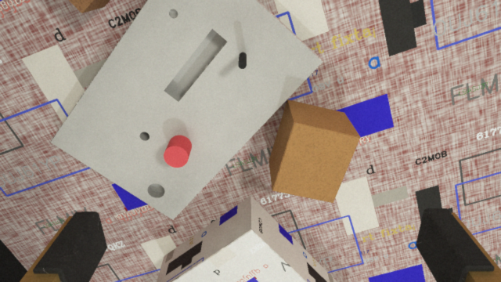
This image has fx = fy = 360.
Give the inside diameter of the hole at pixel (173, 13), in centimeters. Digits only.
0.7
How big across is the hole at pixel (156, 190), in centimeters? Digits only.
1.7
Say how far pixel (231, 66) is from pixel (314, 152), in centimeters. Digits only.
10.1
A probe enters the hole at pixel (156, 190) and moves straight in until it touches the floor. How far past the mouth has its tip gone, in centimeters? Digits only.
1.0
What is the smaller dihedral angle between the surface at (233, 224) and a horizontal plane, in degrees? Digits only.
90
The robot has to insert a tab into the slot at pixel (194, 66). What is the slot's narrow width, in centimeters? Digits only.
1.6
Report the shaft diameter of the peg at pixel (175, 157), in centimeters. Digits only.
2.2
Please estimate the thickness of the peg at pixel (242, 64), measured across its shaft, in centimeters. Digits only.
0.6
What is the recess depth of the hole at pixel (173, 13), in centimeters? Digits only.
0.4
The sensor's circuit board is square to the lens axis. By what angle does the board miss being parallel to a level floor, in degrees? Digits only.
26
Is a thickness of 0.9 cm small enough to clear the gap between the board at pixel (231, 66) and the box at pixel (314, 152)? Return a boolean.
False
